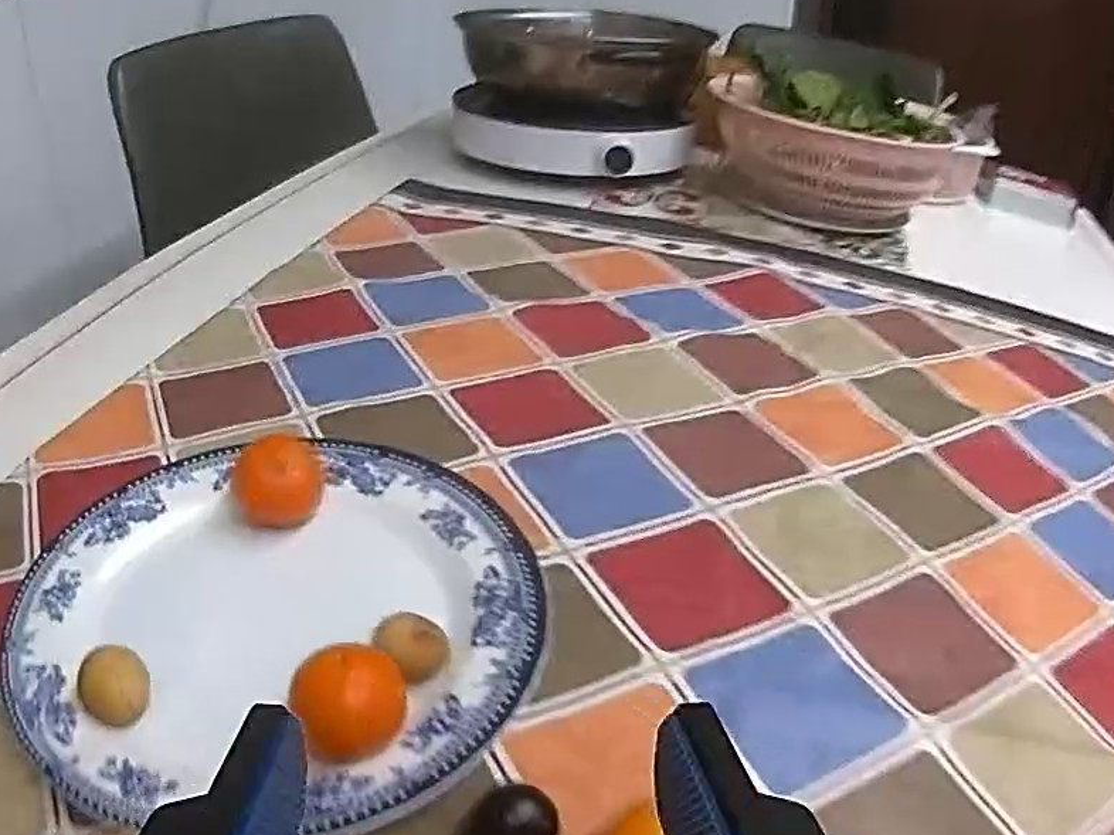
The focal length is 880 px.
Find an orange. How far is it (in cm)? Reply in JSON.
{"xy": [345, 695], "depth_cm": 27.4}
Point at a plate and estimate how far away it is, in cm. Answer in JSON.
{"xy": [165, 574], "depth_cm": 35.7}
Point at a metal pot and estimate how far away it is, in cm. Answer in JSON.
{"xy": [574, 55], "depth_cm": 70.5}
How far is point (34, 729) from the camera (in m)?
0.278
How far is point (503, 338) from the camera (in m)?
0.536
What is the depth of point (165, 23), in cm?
115.3
